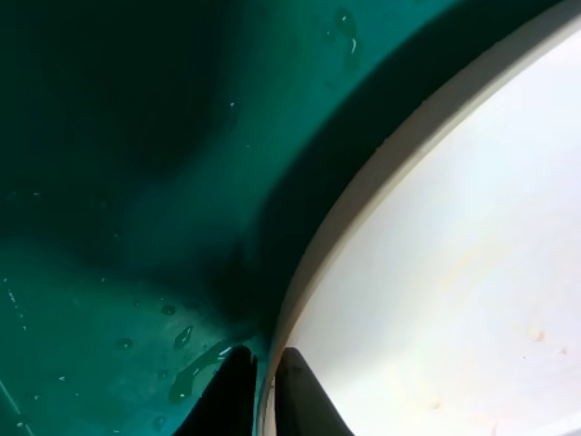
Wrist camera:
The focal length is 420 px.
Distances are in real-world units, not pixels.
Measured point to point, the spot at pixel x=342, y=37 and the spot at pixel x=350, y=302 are 0.061 metres apart.
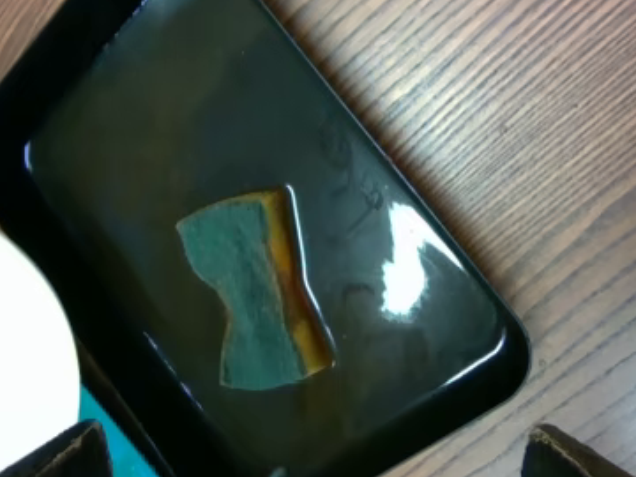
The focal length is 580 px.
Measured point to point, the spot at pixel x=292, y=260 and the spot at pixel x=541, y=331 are 0.123 metres apart.
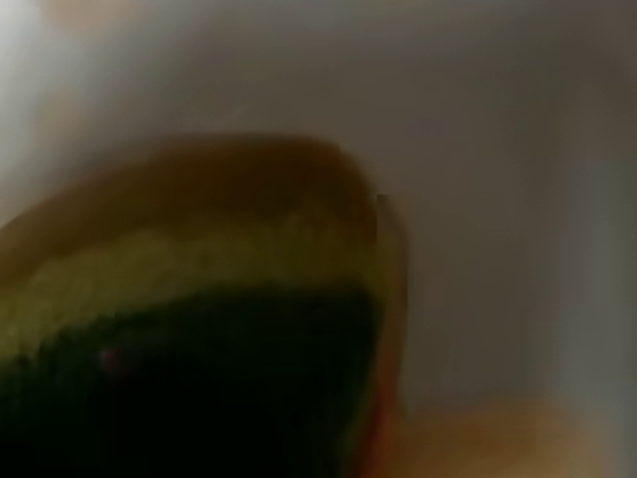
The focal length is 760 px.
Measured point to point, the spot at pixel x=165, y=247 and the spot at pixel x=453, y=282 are 0.033 metres apart.
